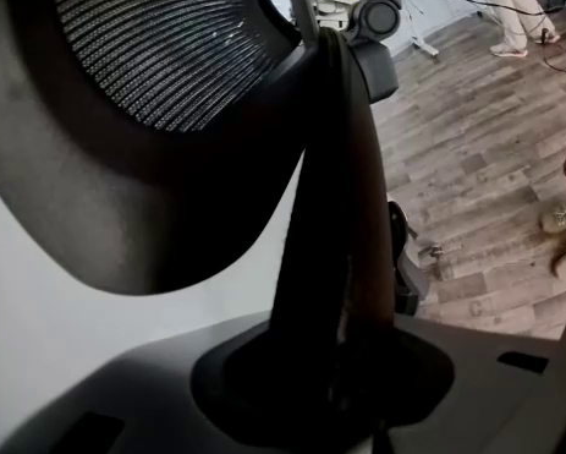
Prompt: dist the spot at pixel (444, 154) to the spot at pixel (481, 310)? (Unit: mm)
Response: 873

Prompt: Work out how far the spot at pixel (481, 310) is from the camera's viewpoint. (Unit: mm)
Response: 468

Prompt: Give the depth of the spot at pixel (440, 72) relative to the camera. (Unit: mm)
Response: 890

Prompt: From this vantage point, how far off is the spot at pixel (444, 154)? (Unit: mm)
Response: 783

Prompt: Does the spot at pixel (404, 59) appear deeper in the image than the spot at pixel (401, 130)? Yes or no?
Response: Yes

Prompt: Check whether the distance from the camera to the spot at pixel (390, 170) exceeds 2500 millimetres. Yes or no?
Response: No

